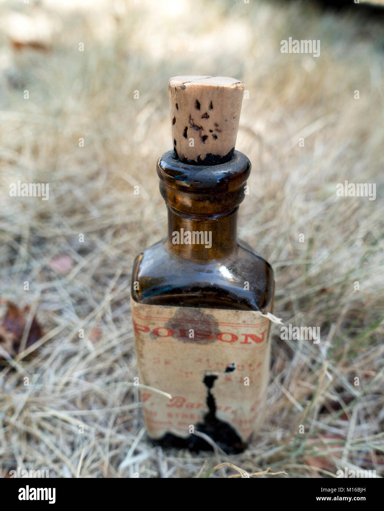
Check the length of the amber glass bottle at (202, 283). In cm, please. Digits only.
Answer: 8.7
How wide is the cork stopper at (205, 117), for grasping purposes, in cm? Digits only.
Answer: 1.8
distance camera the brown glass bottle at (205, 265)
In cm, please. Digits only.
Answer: 12.3
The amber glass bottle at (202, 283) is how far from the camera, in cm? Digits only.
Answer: 12.1
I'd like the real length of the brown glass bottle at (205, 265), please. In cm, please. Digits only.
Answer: 6.4
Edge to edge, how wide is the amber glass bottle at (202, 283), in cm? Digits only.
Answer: 3.2
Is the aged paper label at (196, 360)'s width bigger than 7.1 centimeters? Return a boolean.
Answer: false
